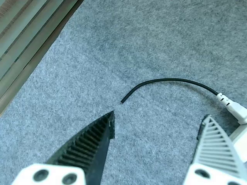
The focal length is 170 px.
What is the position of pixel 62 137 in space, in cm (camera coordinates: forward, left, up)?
(24.8, 8.5, -6.3)

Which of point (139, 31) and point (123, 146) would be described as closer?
point (123, 146)

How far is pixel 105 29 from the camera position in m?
0.268

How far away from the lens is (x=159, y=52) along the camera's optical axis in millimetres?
238

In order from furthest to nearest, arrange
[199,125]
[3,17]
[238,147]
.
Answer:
[3,17] > [199,125] > [238,147]

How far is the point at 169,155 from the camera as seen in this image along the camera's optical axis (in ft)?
0.679

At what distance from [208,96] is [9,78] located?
29.9 centimetres

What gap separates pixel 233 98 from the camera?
0.203m

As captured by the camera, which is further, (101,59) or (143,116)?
(101,59)

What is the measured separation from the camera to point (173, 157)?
205 millimetres

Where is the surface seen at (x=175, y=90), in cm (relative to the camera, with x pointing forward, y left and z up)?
(22.2, -6.6, 0.3)

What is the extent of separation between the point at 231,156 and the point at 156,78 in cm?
15.8

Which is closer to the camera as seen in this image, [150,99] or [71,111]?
[150,99]

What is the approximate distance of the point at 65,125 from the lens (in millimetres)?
251

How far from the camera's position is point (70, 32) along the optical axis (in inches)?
11.17

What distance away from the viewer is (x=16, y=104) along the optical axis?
11.04 inches

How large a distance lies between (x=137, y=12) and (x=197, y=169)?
0.243 meters

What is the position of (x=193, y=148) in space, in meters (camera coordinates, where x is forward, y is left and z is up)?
(0.202, -0.081, -0.065)

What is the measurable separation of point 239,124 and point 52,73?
0.264 metres

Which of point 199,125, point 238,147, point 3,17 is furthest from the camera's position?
point 3,17

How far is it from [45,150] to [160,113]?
169 millimetres

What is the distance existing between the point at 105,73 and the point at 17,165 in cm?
18.7

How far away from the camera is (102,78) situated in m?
0.252
